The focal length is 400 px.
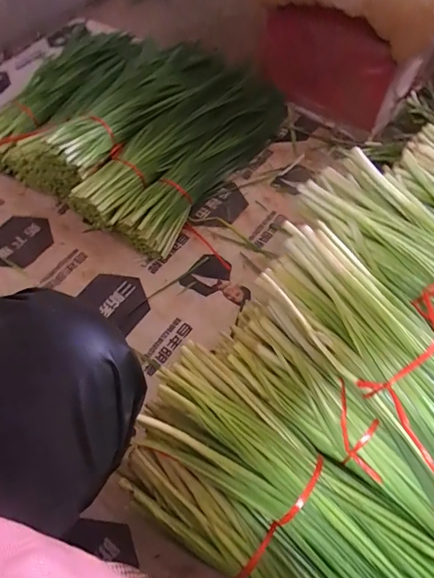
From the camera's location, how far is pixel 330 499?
1.107ft

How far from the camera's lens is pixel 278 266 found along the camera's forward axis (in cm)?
36.5

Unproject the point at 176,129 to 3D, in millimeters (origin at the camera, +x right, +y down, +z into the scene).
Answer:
(-79, -309, 770)

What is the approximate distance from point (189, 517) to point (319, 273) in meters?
0.256

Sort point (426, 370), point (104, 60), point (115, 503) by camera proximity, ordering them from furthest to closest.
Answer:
point (104, 60), point (115, 503), point (426, 370)

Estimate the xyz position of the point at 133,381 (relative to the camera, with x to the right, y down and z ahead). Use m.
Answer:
(-0.068, 0.075, 0.324)

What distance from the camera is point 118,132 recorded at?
0.729 m

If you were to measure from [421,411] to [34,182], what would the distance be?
0.767 meters

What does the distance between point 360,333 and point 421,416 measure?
0.255 ft

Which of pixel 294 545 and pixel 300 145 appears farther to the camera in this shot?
pixel 300 145

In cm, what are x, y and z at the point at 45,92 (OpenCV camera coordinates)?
(-38.5, -44.2, 89.5)

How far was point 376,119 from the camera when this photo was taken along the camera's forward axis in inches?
31.90

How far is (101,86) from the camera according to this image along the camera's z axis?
0.871 meters

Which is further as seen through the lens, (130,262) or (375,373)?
(130,262)

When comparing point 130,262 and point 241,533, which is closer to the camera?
point 241,533

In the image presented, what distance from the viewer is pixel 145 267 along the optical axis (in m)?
0.720

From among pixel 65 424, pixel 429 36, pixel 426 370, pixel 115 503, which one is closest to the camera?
pixel 65 424

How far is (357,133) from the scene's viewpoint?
0.868m

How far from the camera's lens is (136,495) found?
379 mm

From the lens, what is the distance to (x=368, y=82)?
30.24 inches

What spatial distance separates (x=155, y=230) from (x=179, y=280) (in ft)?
0.309

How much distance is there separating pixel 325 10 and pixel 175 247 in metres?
0.480

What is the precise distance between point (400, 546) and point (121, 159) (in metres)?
0.659
